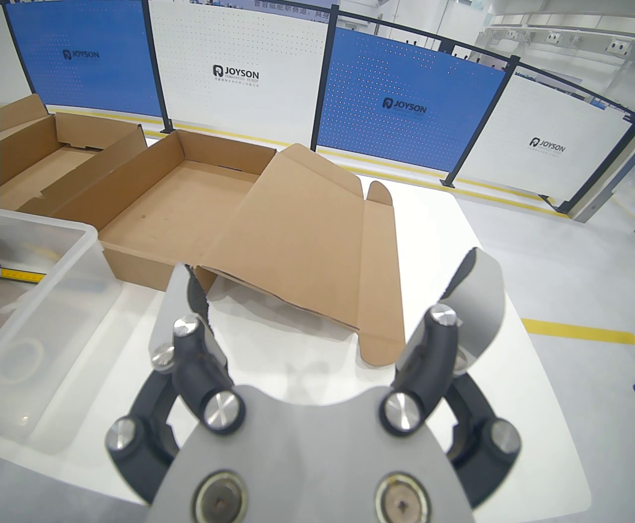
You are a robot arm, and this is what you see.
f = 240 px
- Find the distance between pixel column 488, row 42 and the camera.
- 235.9 cm.
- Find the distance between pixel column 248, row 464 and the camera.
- 5.0 cm.
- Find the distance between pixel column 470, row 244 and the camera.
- 47.0 cm.
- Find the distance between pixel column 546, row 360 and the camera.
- 119.7 cm.
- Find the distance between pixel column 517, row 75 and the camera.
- 177.0 cm.
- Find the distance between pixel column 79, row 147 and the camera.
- 48.4 cm.
